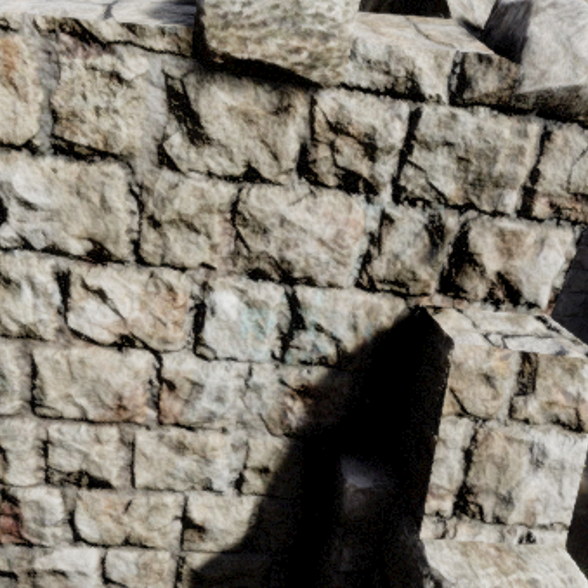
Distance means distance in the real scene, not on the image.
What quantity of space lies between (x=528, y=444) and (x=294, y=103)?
6.40 feet

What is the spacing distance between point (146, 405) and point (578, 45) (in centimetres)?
274

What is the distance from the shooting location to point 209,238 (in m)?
2.75

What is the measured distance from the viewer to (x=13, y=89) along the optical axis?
2.43 meters

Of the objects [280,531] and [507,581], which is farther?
[280,531]

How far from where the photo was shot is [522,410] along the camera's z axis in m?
2.64

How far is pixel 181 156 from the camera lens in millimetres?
2601

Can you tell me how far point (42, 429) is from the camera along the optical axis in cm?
303

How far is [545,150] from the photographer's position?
2.77m

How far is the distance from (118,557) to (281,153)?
269 centimetres

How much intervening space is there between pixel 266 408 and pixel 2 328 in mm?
1444

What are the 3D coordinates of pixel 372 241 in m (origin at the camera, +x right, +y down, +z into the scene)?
(0.39, -0.25, 2.84)

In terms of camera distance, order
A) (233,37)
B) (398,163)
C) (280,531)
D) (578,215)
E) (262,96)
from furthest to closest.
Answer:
(280,531) → (578,215) → (398,163) → (262,96) → (233,37)

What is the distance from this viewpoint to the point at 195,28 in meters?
2.38

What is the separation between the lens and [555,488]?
269cm

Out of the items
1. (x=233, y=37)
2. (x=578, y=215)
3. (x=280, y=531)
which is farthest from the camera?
(x=280, y=531)

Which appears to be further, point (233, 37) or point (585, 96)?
point (585, 96)

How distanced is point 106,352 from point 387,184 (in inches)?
66.0

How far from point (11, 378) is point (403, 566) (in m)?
2.27

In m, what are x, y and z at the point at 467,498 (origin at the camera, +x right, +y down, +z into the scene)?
(0.85, 1.01, 2.65)

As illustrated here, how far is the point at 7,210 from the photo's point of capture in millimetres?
2601

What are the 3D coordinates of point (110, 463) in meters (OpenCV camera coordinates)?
(-1.08, 1.00, 3.16)
